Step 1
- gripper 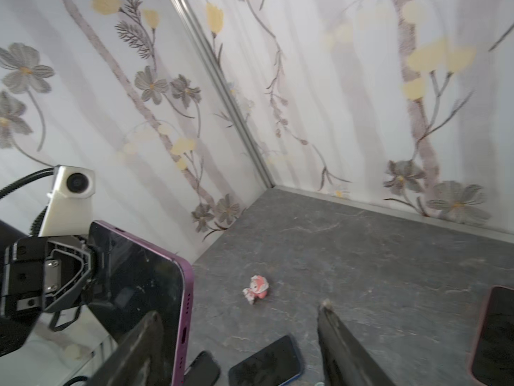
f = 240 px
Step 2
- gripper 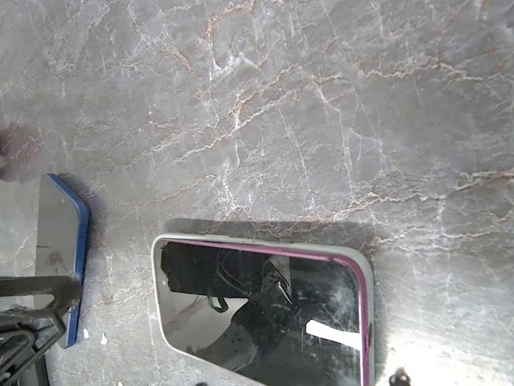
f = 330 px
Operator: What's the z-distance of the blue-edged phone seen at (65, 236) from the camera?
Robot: roughly 30.4 centimeters
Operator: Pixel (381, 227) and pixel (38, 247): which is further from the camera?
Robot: pixel (38, 247)
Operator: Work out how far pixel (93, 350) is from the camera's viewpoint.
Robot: roughly 31.7 centimeters
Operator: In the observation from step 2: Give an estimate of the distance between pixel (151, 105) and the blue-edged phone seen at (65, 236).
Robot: roughly 14.5 centimeters
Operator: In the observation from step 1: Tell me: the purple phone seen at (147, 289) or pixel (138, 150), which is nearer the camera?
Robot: the purple phone seen at (147, 289)
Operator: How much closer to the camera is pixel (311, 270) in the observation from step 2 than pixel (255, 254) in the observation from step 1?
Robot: 56.5 centimeters
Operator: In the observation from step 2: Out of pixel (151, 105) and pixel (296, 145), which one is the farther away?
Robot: pixel (151, 105)
